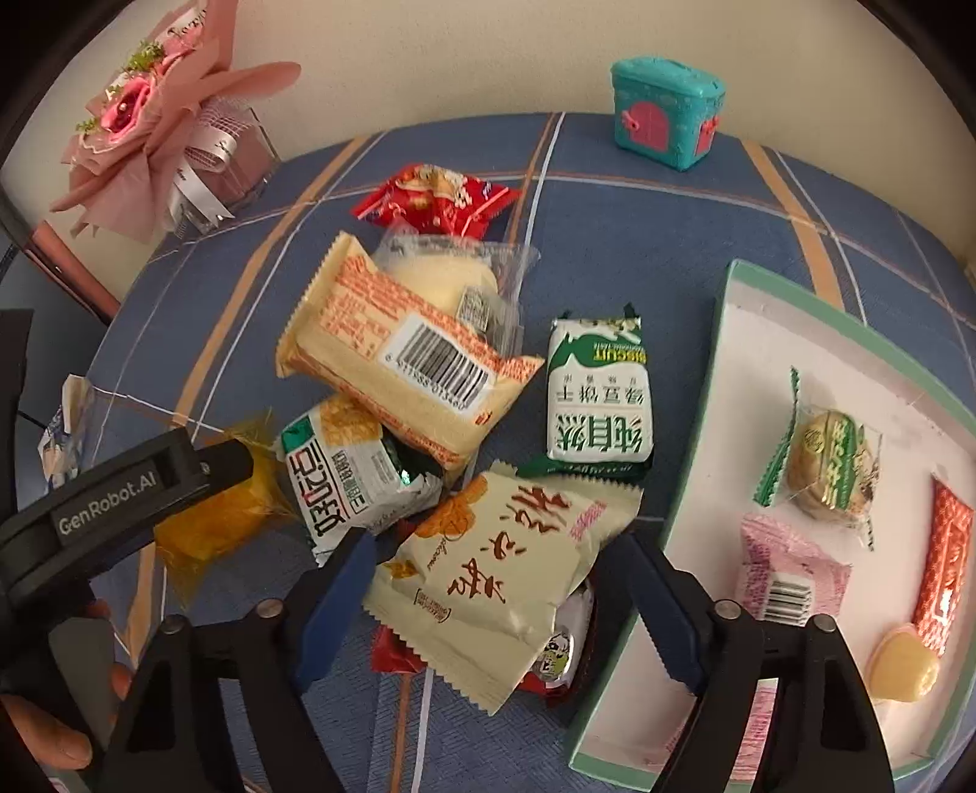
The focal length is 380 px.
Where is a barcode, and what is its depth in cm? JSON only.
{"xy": [428, 356], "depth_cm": 12.8}
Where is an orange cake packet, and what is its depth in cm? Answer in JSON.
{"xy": [357, 331], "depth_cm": 12.5}
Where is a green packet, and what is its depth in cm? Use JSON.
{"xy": [601, 425], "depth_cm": 13.4}
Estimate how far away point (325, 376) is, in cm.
13.1
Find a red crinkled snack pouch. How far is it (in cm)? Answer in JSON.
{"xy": [435, 199], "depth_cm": 18.0}
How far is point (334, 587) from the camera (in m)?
0.08
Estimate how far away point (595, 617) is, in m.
0.12
